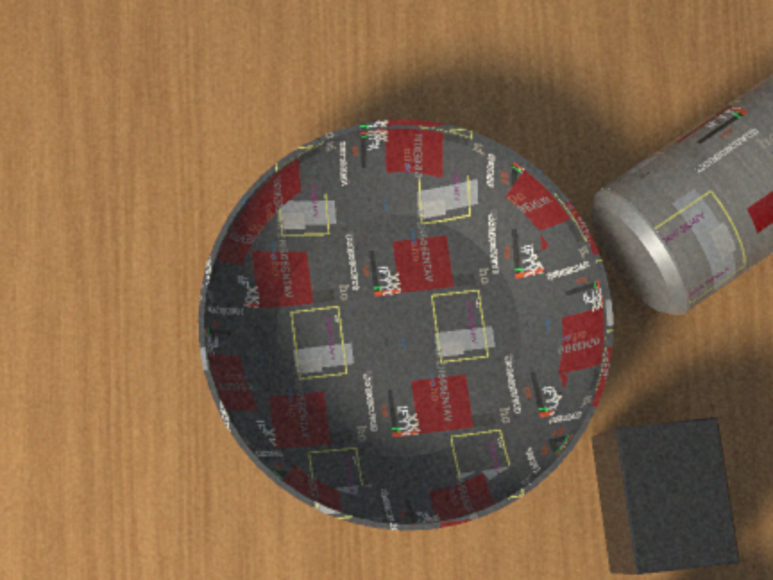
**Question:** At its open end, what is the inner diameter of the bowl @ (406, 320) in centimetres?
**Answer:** About 13.9 centimetres

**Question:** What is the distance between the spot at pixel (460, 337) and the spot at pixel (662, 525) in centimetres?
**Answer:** About 9.9 centimetres

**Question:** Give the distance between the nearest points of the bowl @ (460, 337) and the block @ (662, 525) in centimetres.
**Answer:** About 0.8 centimetres

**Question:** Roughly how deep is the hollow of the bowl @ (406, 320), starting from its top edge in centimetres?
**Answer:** About 3.4 centimetres

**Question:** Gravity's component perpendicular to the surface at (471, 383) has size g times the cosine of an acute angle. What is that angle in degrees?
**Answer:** About 0°

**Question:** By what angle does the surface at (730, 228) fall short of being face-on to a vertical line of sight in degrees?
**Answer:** About 25°

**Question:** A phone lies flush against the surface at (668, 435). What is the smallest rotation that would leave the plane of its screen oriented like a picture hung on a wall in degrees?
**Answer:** About 90°

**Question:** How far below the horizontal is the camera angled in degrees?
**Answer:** About 79°

